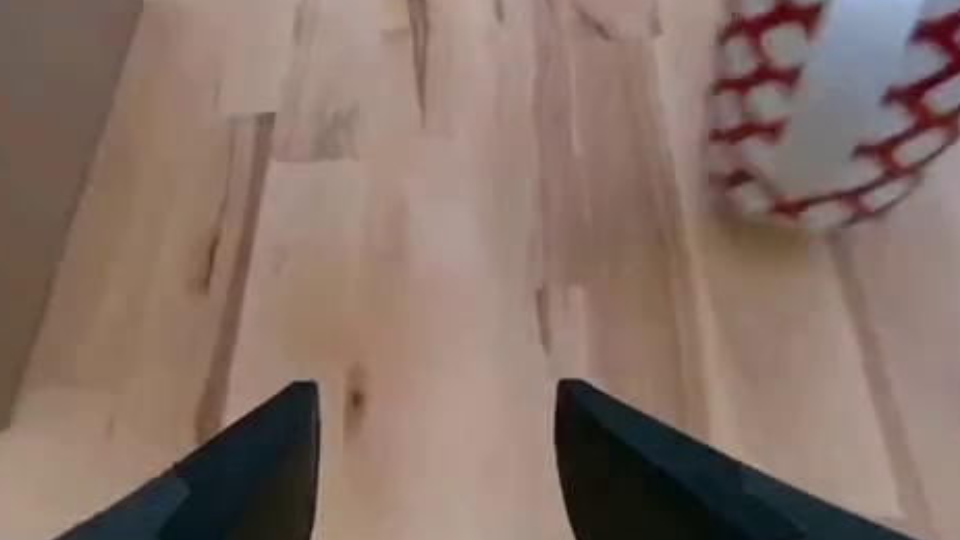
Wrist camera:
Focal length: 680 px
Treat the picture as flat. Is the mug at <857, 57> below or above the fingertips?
above
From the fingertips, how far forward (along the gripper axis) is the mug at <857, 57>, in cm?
9.1
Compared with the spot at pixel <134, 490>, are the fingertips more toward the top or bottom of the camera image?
top
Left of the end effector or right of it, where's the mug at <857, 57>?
right
